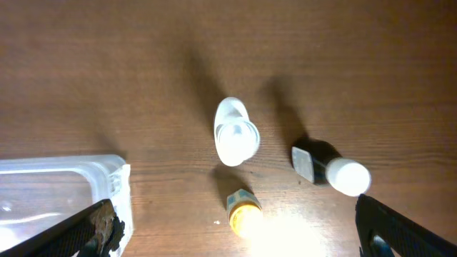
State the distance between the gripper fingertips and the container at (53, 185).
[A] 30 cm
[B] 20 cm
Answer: A
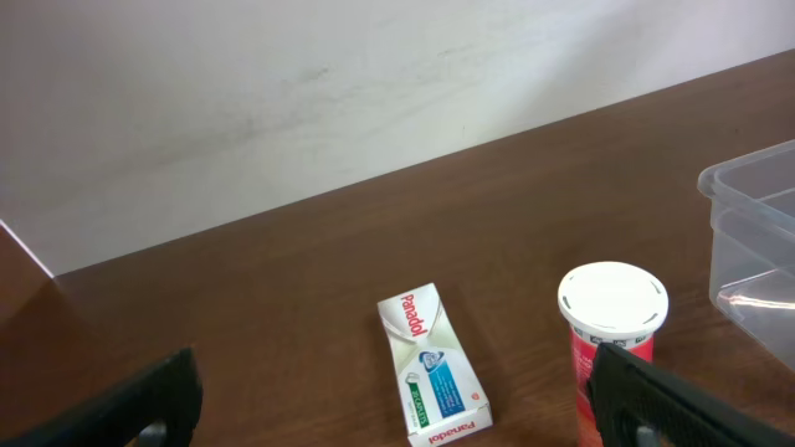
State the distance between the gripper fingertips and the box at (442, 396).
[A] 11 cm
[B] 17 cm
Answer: B
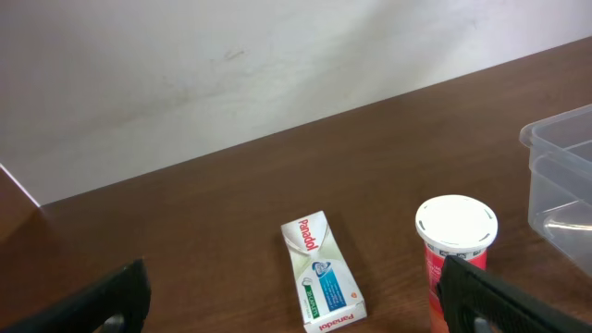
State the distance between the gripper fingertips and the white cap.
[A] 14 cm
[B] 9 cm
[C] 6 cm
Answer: B
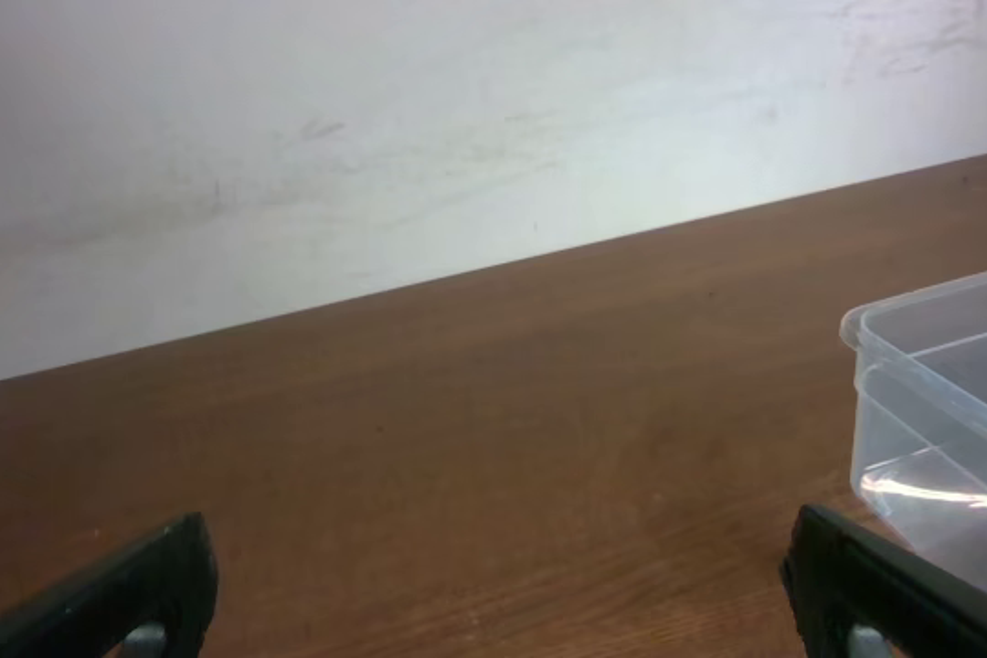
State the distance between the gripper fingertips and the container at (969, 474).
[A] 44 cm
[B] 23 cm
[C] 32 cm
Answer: B
